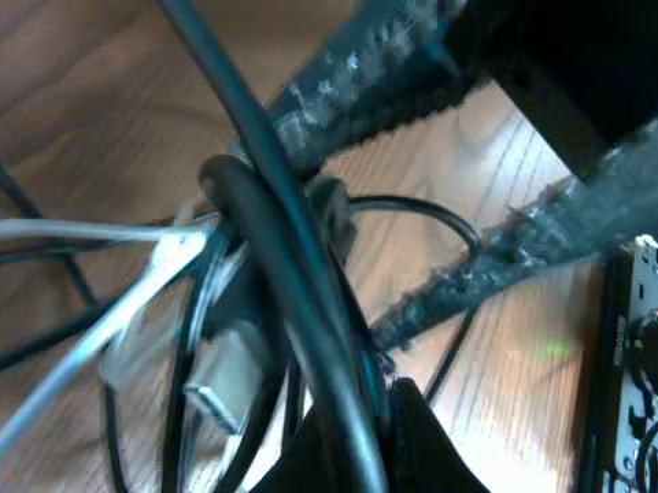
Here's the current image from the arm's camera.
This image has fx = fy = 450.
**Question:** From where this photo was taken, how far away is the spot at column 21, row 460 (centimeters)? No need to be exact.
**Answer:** 18 centimeters

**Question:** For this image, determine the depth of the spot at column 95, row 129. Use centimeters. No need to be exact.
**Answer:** 22 centimeters

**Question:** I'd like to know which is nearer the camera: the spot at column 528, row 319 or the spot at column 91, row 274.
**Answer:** the spot at column 91, row 274

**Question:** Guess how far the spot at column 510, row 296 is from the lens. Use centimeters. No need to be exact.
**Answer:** 33 centimeters

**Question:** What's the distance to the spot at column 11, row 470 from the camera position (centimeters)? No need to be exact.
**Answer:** 18 centimeters

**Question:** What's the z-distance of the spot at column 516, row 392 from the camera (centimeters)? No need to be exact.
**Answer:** 30 centimeters

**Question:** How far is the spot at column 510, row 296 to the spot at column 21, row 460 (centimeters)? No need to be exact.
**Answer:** 30 centimeters

